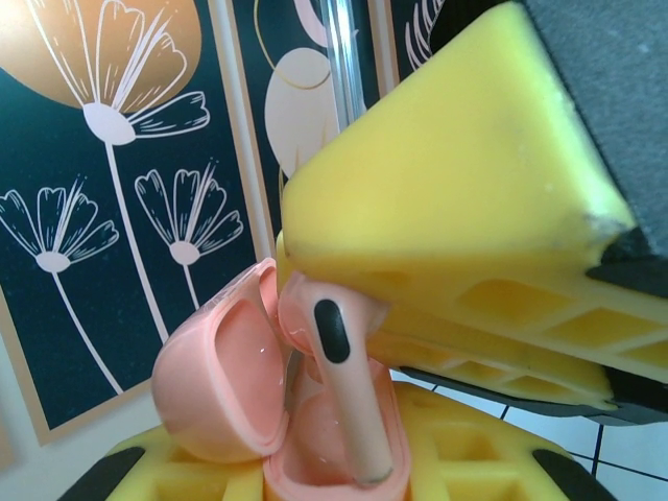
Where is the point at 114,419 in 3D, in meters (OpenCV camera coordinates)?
(-0.246, 0.188, 0.463)

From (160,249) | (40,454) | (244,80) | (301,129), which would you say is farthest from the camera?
(301,129)

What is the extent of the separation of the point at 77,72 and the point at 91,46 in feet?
0.115

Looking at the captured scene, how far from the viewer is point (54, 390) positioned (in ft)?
1.367

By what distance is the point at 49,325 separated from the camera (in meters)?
0.412

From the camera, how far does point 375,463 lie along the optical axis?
0.179ft

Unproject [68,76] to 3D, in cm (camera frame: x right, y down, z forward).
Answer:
(-27.1, -18.1, 42.1)

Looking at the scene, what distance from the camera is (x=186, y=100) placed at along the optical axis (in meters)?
0.528

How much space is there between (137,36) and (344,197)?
0.540 m

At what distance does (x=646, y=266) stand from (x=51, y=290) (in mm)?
491

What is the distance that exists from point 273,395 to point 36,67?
0.480m

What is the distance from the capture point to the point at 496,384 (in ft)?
0.270

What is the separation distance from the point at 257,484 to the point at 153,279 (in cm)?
48.7

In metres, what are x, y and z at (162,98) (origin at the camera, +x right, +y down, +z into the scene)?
(-0.207, -0.189, 0.501)

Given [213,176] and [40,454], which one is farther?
[213,176]

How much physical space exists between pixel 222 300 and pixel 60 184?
0.442 m

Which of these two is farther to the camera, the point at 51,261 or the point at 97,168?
the point at 97,168

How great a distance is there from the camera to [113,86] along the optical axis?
1.496ft

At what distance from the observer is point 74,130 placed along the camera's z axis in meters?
0.427

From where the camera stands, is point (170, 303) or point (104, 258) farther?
point (170, 303)

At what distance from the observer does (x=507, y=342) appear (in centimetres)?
7.1

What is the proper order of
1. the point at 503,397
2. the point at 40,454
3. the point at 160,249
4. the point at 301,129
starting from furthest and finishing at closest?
the point at 301,129 → the point at 160,249 → the point at 40,454 → the point at 503,397

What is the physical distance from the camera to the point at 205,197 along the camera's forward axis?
554 millimetres
